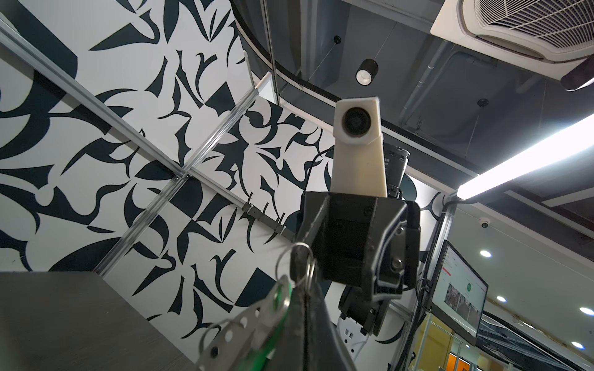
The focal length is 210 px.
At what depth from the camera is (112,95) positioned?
55.4 cm

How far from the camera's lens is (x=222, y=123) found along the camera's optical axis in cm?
98.3

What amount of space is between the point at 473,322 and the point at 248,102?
4.047ft

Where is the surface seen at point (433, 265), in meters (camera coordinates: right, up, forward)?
(0.458, -0.294, 0.739)

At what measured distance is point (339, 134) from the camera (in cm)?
16.9

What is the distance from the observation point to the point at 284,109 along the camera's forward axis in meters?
1.053

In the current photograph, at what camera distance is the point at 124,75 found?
1.826 ft

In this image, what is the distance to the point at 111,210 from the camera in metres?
0.700

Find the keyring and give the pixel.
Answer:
(295,245)

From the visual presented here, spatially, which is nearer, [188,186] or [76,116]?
[76,116]

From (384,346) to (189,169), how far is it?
3.149 feet

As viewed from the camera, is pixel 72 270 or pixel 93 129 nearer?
pixel 93 129

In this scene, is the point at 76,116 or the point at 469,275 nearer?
the point at 76,116

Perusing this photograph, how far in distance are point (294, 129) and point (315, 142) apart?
12.1cm

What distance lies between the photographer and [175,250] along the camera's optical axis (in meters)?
0.794

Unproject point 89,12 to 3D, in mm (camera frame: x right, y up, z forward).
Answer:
(-470, 335, 450)

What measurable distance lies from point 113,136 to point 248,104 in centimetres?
57.8

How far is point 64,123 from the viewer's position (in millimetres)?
500
